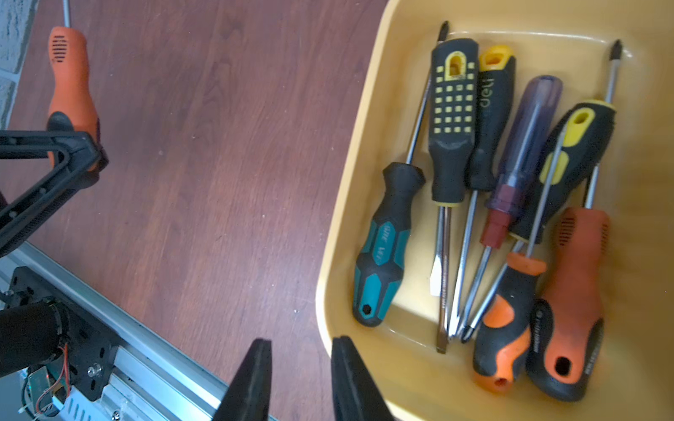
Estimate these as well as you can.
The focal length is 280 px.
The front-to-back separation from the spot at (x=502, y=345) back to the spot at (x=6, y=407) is 10.7 cm.
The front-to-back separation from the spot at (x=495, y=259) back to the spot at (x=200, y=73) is 6.6 cm.
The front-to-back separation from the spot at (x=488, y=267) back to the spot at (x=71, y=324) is 8.9 cm.
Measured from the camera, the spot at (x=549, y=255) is 19.6 cm away.
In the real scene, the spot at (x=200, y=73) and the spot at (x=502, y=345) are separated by 32.4 cm, point to point.
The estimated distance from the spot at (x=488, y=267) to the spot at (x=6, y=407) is 51.0 cm.
